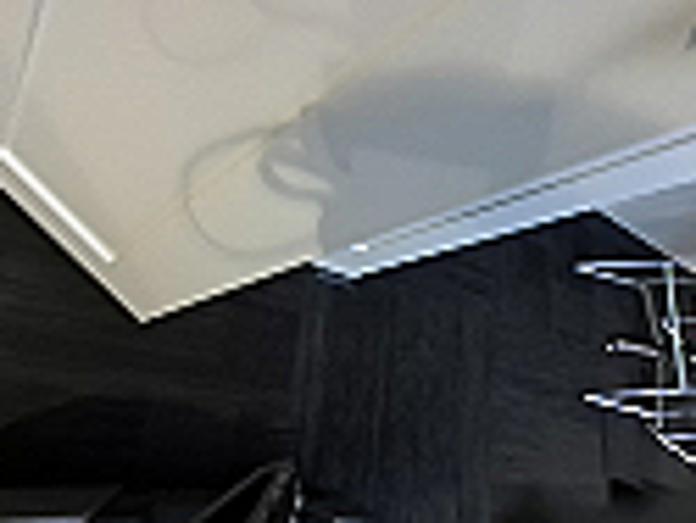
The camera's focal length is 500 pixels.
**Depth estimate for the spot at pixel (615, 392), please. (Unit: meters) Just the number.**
1.95

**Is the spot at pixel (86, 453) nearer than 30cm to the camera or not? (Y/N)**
N

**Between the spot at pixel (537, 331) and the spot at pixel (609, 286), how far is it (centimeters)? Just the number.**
66

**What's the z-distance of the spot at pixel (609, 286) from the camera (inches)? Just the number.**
84

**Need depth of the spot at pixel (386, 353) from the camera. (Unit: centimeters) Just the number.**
124

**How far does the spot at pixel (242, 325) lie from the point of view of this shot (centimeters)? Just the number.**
101

